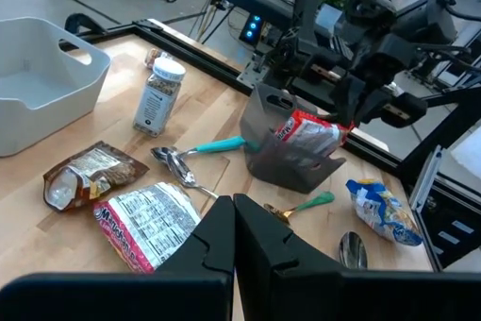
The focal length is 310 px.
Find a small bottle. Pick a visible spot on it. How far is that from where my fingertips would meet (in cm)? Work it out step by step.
Where the fingertips would meet: pixel (231, 207), depth ≈ 11.0 cm
Small bottle: pixel (163, 83), depth ≈ 41.1 cm
Ahead = object depth - fingertip depth = 41.1 - 11.0 = 30.1 cm
Right of the fingertips ≈ -6.3 cm
Down from the fingertips ≈ -11.4 cm
Straight-line distance = √(ahead² + right² + down²) = √(30.1² + (-6.3)² + (-11.4)²) = 32.8 cm
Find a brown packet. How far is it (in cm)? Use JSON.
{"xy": [98, 170], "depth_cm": 35.0}
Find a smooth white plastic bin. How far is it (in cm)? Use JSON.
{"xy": [2, 89], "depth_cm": 40.9}
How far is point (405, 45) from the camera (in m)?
0.415
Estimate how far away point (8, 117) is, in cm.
29.4
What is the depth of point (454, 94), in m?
0.598
